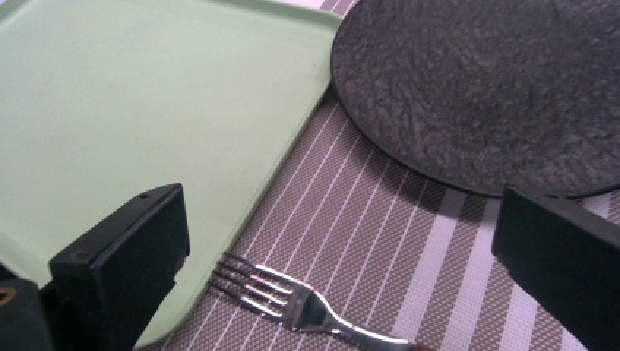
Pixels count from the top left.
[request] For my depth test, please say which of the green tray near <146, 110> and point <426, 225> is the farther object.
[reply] the green tray near <146, 110>
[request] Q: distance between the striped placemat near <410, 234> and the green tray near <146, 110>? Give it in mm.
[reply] 214 mm
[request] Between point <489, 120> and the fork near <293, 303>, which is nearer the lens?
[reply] the fork near <293, 303>
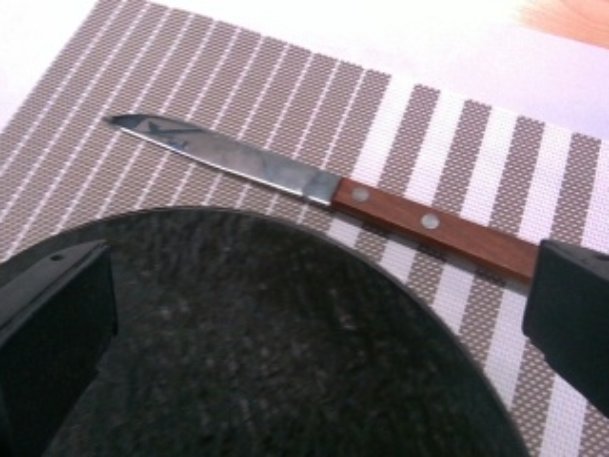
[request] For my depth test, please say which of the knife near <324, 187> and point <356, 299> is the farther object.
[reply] the knife near <324, 187>
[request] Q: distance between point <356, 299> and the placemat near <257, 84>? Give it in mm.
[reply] 109 mm
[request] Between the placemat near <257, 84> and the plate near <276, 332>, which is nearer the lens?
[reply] the plate
